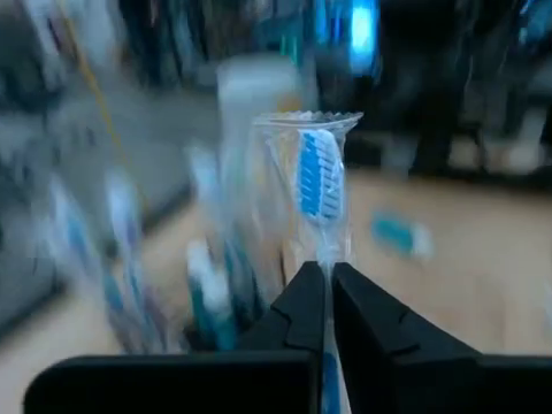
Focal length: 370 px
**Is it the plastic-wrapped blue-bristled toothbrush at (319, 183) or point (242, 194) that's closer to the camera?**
the plastic-wrapped blue-bristled toothbrush at (319, 183)

